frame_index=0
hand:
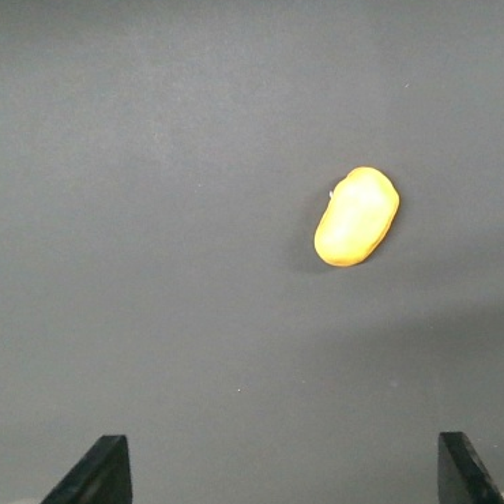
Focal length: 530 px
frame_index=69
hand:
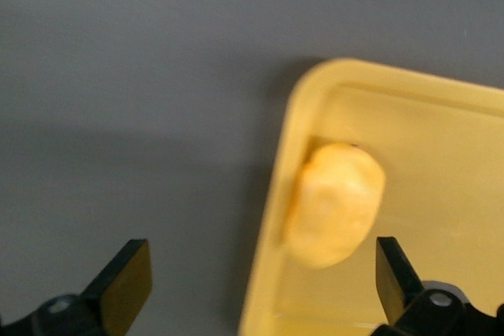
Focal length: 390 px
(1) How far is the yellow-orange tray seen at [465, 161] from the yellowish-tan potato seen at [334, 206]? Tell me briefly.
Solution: Just about 0.110 m.
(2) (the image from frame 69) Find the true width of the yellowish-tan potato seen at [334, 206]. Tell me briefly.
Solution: About 0.061 m, judging by the image.
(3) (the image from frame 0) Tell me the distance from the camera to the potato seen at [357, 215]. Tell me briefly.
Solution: Looks like 0.464 m.
